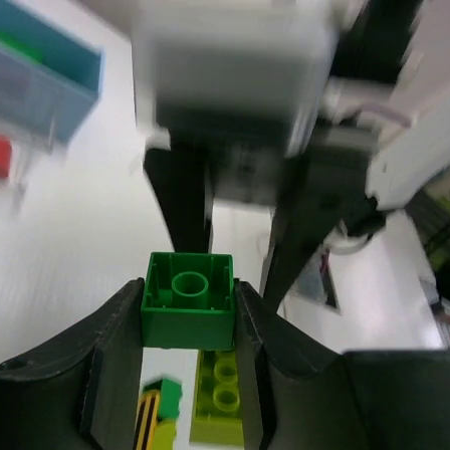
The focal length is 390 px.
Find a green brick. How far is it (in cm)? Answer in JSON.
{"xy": [188, 310], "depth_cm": 13.1}
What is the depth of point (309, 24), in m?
0.076
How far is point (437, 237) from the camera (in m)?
3.256
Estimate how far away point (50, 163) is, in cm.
39.4
